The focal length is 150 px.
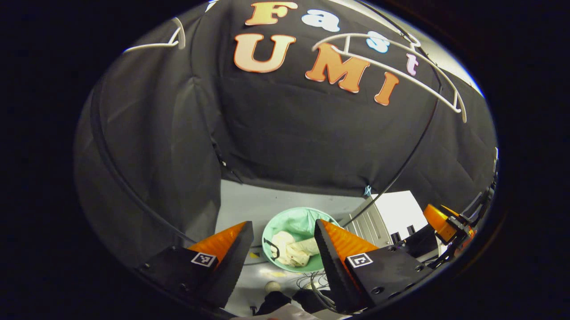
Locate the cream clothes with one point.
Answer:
(291, 251)

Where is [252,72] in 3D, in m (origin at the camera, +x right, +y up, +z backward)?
(-0.176, 0.554, -0.625)

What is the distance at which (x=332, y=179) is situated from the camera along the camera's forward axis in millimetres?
1231

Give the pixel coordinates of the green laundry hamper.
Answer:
(294, 220)

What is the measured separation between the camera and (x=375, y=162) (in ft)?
3.49

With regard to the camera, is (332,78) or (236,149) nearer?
(332,78)

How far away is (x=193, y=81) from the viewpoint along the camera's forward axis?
0.58 m

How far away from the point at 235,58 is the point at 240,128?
0.52 metres

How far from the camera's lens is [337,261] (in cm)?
6.9

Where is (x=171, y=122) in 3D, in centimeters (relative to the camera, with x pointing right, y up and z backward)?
(-59.0, 22.8, -54.3)

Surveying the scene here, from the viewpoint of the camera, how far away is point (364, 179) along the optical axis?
123.3 centimetres

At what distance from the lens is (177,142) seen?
630 mm

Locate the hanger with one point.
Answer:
(392, 67)

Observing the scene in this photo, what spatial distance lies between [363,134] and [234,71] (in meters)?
0.96

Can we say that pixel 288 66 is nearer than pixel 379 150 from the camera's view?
Yes

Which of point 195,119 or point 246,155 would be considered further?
point 246,155

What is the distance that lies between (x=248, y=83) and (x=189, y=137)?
0.51 metres

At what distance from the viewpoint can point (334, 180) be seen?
124.0cm

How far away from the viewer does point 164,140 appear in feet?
1.73

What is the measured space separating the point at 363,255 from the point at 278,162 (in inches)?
40.78
